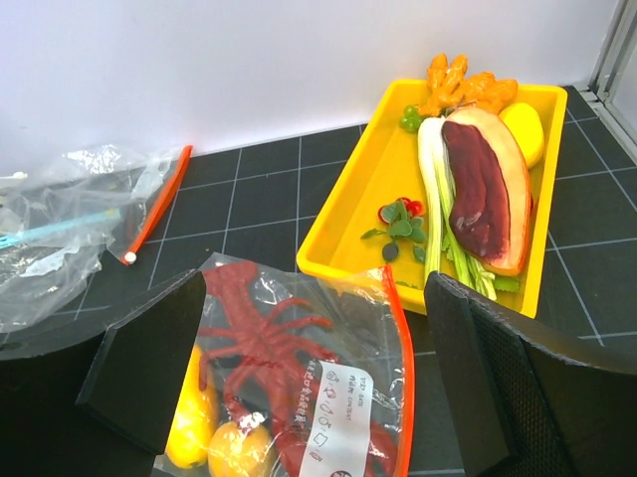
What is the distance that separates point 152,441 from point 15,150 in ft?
2.762

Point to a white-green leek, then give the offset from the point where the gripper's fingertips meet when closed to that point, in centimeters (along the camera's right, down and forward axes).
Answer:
(430, 169), offset (15.1, -11.0, 37.3)

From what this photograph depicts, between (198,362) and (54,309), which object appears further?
(54,309)

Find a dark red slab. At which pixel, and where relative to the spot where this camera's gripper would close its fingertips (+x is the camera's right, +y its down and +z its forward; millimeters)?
(483, 183), offset (189, -80, 293)

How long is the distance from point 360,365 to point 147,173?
52.0 cm

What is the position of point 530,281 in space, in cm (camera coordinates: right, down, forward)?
(19.8, 4.1, 36.5)

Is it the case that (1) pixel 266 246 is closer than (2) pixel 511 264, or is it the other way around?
(2) pixel 511 264

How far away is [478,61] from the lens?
0.609 m

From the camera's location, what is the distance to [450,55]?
0.602 m

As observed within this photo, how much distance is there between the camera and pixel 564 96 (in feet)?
1.670

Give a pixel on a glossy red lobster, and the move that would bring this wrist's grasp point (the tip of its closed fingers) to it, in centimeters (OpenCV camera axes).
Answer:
(261, 343), offset (-5.9, 9.3, 26.0)

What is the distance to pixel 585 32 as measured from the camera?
0.578m

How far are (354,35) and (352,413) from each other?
51.1cm

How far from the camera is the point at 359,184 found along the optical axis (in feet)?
1.774

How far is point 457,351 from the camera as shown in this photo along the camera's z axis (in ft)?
0.385

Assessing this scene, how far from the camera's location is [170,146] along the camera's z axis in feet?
2.365

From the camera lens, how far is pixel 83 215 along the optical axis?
2.070ft

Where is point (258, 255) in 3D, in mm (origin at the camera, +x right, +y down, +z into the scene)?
(-85, 25, 536)

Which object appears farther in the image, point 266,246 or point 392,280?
point 266,246

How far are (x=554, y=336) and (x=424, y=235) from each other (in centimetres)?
36.4
